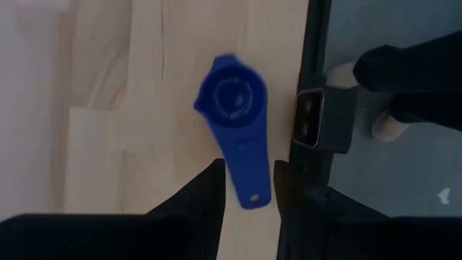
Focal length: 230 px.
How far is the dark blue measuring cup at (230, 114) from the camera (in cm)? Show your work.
Real size ≈ 11.0 cm
Opposite edges: (228, 54), (234, 185)
Size in pixels = √((234 - 228)² + (185 - 54)²) = 131 px
Depth = focal length · real size / size in pixels = 230 · 11.0 / 131 = 19.3 cm
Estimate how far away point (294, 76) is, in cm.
21.3
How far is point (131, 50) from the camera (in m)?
0.202
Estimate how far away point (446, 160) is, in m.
1.119
